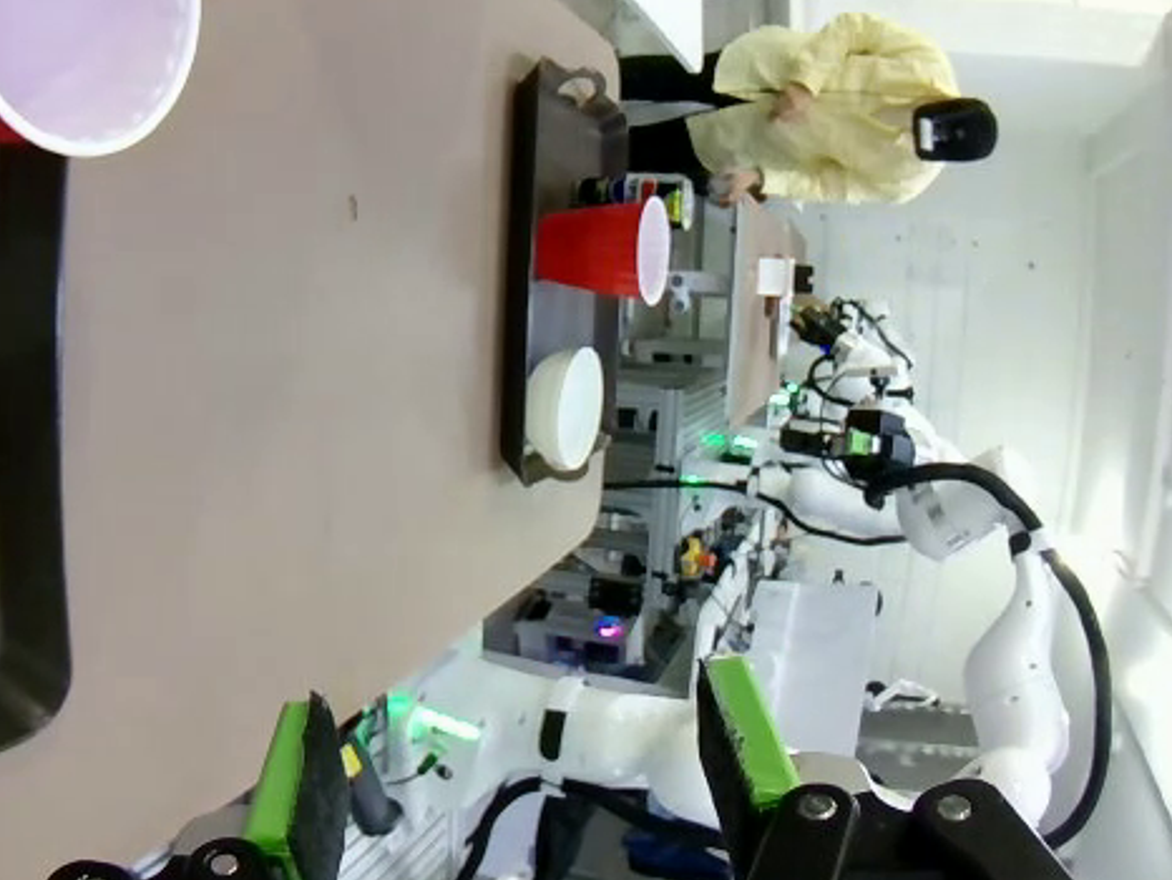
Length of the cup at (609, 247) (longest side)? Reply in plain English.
Maybe 5.0 inches.
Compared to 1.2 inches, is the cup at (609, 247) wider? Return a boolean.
true
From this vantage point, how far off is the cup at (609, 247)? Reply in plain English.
Roughly 31.3 inches.
